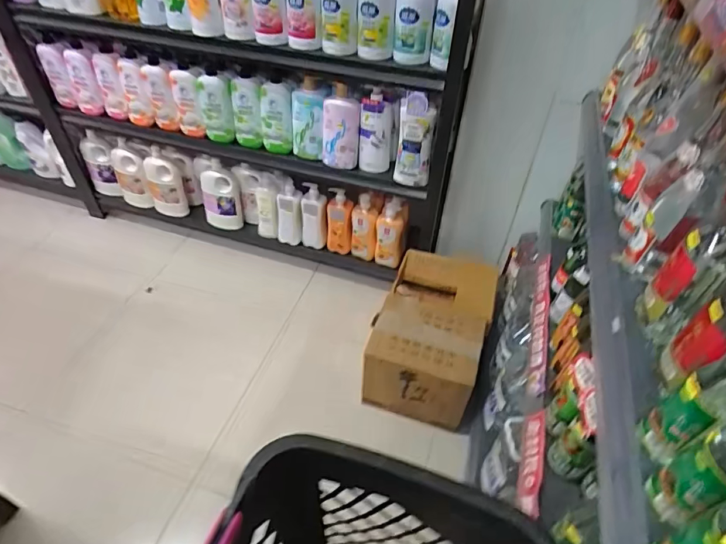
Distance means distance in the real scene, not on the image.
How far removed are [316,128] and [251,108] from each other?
19.9 centimetres

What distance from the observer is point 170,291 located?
2066mm

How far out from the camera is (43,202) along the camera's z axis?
210.9cm

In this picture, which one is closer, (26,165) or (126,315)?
(26,165)

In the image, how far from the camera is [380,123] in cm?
124.1

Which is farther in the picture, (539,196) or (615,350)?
(539,196)

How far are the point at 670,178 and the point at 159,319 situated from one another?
2149 mm

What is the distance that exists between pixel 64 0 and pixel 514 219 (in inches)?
65.91

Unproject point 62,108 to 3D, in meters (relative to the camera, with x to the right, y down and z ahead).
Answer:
(-0.998, -0.544, 1.496)

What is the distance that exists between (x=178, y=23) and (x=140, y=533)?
1.362 m

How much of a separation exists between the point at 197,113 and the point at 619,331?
4.164ft

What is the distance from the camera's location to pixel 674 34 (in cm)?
74.5

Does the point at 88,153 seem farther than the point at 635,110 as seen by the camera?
Yes

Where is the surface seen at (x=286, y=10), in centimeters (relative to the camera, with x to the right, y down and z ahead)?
(-18.1, -61.6, 106.0)

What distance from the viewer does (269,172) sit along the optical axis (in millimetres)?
1489

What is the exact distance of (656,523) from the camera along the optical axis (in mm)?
433

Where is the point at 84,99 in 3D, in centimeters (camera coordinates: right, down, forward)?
(-89.7, -55.4, 144.6)

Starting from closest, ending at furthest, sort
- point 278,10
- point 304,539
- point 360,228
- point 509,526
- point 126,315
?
1. point 509,526
2. point 304,539
3. point 278,10
4. point 360,228
5. point 126,315

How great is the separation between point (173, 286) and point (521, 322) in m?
1.575

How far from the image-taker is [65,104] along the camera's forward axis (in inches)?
58.52

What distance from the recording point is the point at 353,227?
1523mm

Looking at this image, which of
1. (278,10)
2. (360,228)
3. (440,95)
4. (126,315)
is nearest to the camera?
(278,10)

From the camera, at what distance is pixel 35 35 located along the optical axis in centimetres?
135.6
